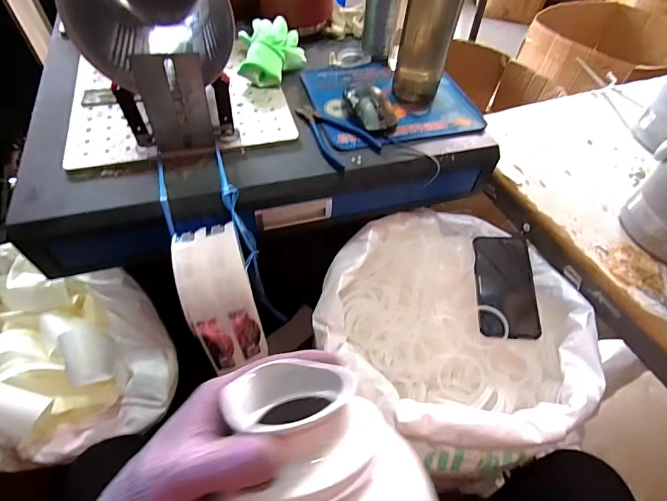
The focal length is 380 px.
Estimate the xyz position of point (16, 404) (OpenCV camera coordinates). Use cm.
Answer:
(-41.3, 20.1, 51.2)

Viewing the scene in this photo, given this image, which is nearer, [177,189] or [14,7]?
[177,189]

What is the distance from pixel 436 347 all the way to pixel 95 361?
0.478 meters

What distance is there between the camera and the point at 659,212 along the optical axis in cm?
52.0

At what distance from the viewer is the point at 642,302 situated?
1.600 ft

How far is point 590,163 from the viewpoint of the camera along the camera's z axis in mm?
675

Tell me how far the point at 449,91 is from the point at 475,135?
118 mm

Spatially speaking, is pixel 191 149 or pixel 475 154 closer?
pixel 191 149

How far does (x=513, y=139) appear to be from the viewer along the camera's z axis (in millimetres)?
687

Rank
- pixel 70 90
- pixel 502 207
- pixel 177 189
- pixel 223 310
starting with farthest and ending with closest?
pixel 502 207 → pixel 70 90 → pixel 177 189 → pixel 223 310

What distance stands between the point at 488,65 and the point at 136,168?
1.255 m

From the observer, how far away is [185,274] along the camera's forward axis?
419mm

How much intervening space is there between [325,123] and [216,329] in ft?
1.066

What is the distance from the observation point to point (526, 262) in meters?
0.579

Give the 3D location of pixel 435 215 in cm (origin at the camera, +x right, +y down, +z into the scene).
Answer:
(16.7, -5.8, 61.6)

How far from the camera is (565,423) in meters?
0.444

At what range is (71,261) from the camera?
1.574 ft

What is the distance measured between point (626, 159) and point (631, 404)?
458 mm

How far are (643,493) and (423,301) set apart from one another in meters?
0.559

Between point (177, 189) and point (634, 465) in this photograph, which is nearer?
point (177, 189)

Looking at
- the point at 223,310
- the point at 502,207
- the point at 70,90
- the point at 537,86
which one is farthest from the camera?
the point at 537,86

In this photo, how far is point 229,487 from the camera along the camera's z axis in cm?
19.7

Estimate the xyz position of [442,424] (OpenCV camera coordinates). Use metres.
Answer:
(0.133, 0.211, 0.461)
